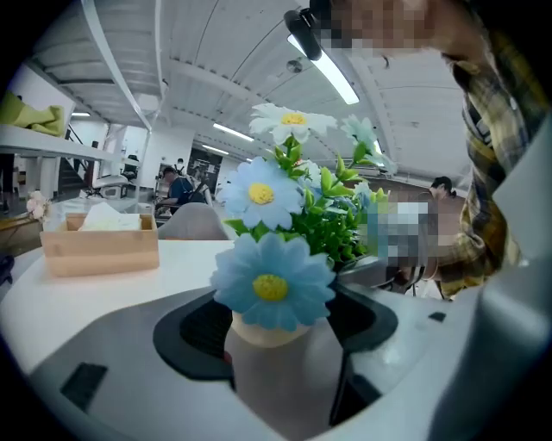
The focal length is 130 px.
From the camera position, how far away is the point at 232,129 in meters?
3.10

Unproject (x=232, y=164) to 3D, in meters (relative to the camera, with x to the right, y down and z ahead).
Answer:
(-1.739, -2.106, 4.693)

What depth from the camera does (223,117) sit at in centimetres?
303.7

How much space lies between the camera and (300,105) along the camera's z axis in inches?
84.22

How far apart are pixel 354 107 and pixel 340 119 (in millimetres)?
506

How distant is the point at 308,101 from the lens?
1.96 m

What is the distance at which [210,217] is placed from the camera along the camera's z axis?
31.85 inches

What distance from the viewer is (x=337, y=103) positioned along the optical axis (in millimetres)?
1781

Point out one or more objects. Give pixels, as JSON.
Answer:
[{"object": "pot", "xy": [268, 337]}]

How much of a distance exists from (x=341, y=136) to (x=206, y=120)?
3985 mm

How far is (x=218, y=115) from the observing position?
9.689 feet

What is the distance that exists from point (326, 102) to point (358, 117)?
0.71 meters

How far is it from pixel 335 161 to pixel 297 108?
99.59 inches

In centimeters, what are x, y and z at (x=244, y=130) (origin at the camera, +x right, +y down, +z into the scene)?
(-107.0, -289.6, 370.6)

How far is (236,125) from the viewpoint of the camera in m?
3.42
